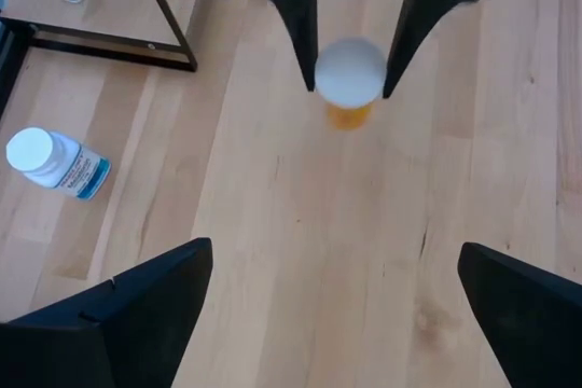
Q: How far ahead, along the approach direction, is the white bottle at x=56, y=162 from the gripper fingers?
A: roughly 19.7 centimeters
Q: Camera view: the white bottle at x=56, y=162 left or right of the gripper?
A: left
